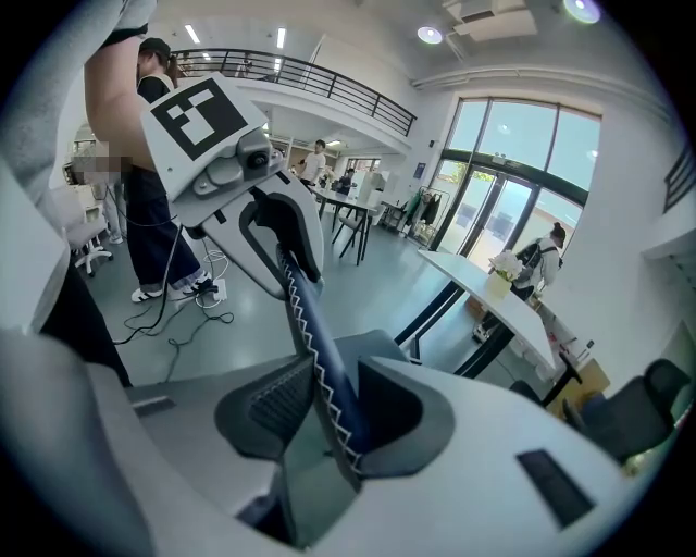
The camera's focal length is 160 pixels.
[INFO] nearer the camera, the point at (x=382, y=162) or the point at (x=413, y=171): the point at (x=413, y=171)
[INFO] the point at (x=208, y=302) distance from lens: 1.0 metres
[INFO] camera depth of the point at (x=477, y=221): 2.8 metres
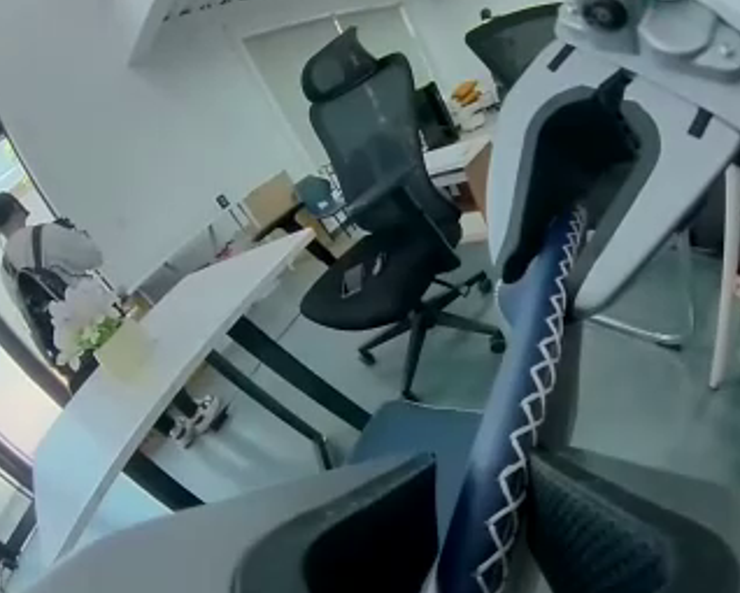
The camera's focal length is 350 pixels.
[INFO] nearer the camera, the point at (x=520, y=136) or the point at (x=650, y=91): the point at (x=650, y=91)
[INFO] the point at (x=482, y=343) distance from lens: 1.3 metres
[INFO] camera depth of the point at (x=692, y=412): 0.6 metres
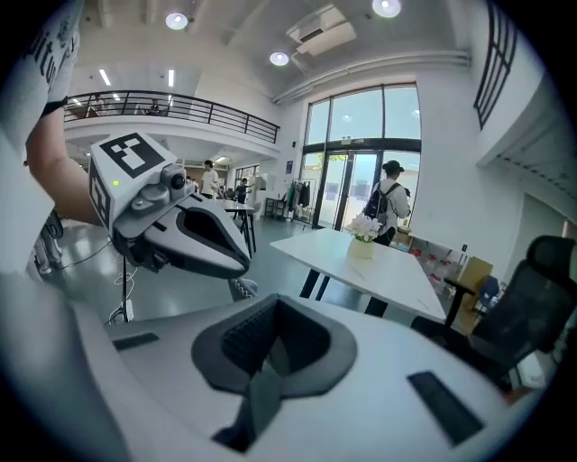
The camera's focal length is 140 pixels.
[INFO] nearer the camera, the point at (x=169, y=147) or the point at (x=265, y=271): the point at (x=265, y=271)
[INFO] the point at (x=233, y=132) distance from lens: 3.5 metres
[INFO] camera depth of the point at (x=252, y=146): 4.1 metres
